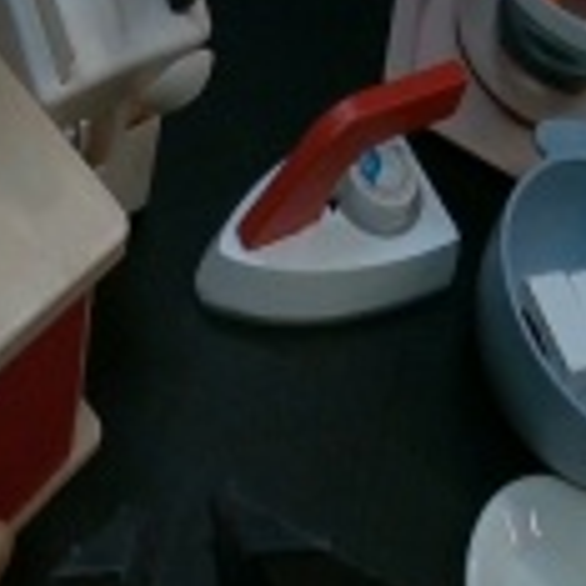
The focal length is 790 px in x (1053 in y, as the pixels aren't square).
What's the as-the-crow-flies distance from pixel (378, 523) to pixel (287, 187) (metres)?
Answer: 0.114 metres
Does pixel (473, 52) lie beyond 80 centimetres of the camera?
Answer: no
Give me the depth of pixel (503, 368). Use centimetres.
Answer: 35.6 centimetres
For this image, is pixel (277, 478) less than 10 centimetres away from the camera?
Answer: no
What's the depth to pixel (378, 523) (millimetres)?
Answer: 340 millimetres
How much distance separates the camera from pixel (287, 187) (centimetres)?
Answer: 34.3 centimetres
